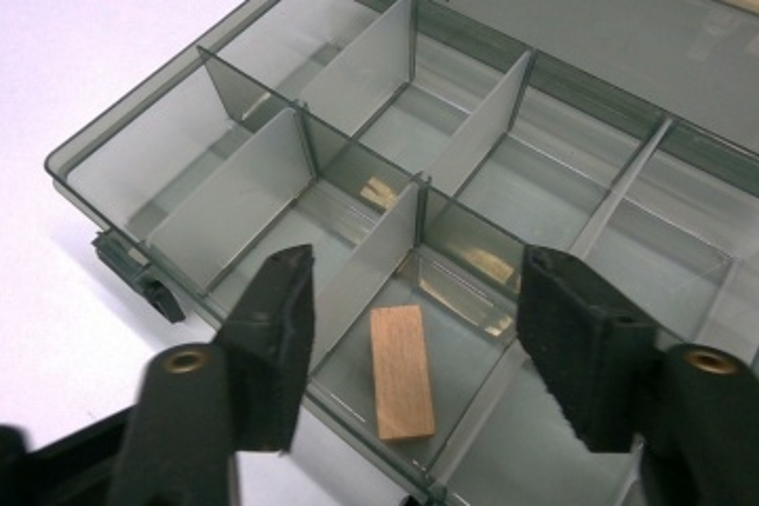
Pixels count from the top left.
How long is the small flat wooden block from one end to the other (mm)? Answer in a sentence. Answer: Taking its longest dimension, the small flat wooden block measures about 35 mm.
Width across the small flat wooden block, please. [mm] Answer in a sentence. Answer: Edge to edge, the small flat wooden block spans 14 mm.
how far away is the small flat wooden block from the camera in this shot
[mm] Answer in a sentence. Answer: The small flat wooden block appears at a camera distance of 125 mm.
